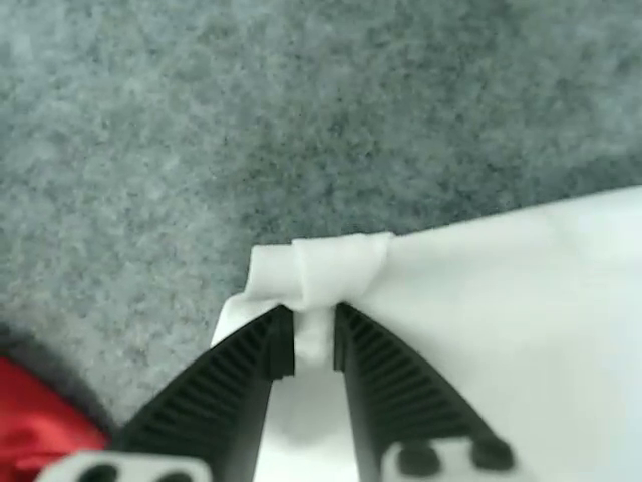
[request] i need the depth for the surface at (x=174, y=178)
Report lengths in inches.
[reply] Roughly 4.9 in.
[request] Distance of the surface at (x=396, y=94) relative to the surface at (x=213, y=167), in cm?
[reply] That's roughly 5.2 cm.
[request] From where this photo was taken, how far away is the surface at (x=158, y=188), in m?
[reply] Roughly 0.124 m.
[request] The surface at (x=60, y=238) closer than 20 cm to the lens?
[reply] yes
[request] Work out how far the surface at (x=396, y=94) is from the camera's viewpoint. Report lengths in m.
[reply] The depth is 0.115 m.
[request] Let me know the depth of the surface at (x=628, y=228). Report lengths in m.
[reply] Somewhere near 0.111 m.
